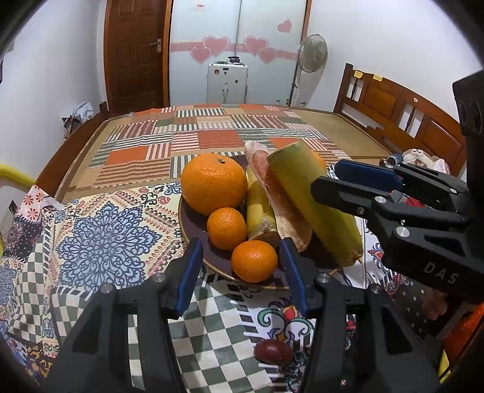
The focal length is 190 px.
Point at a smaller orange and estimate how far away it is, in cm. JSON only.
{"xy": [226, 224], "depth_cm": 14.7}
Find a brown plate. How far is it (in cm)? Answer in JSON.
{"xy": [192, 221], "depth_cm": 17.6}
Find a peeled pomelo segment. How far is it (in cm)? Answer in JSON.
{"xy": [291, 224], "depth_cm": 14.6}
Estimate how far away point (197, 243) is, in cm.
11.2
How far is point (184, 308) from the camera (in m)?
0.070
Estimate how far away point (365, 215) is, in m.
0.083
